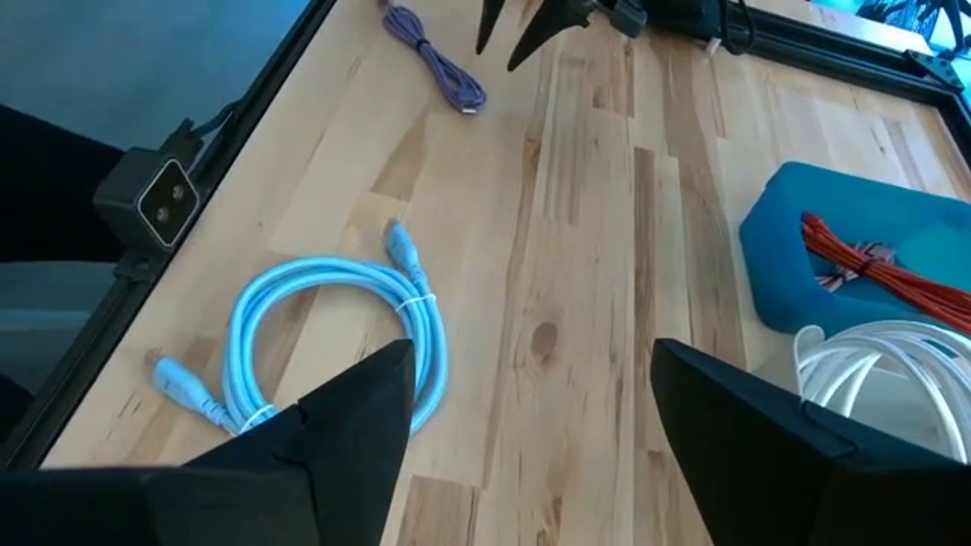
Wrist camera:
Operator question: is the blue bin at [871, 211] to the gripper's left in this view?
Options: Yes | No
No
How far does the arm still need to advance before the fingertips are even with the blue bin?
Options: 0.132 metres | 0.202 metres | 0.309 metres | 0.086 metres
0.309 metres
